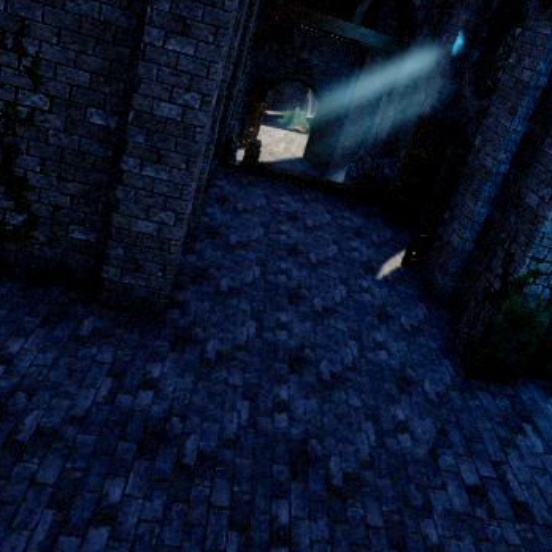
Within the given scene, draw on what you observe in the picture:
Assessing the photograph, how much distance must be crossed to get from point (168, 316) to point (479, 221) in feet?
17.1

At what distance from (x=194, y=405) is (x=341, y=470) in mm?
1718

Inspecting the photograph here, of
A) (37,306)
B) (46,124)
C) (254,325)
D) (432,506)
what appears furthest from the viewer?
(254,325)

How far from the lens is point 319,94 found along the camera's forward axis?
2262cm

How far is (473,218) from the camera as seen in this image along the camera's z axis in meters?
8.29

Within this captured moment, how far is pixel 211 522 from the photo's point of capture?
494 centimetres

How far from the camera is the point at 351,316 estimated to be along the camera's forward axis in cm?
818

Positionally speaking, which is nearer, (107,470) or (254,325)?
(107,470)

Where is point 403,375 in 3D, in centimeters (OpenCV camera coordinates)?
(181, 133, 727)

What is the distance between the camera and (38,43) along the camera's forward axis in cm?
552

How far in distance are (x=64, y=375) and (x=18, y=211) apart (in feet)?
7.09

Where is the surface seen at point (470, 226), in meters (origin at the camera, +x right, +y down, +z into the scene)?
(3.34, -0.87, 8.36)

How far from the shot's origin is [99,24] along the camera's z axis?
17.7 ft

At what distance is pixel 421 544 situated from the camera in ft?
17.1

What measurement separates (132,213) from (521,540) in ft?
18.1

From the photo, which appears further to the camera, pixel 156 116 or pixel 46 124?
pixel 46 124

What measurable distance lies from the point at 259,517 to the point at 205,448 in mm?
868

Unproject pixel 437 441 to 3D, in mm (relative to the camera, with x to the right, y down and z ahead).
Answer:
(1976, 1950, 6388)

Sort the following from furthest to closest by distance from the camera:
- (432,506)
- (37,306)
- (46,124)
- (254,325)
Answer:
(254,325), (37,306), (46,124), (432,506)

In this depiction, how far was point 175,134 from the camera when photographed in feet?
18.8

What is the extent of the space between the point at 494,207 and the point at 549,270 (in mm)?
1809

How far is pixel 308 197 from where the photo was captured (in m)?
12.0

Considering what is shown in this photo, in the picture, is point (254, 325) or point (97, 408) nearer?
point (97, 408)
